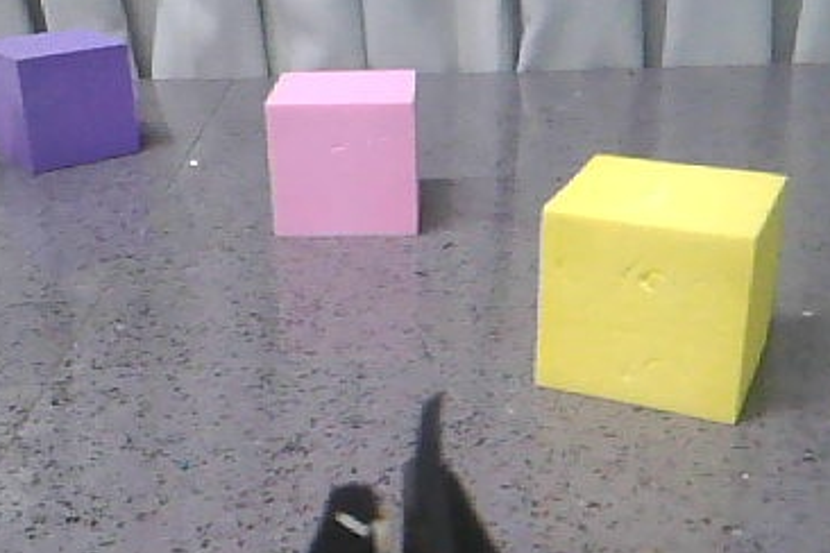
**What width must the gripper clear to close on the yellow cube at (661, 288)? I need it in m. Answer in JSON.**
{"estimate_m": 0.071}

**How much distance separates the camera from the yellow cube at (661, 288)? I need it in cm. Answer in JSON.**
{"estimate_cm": 32.4}

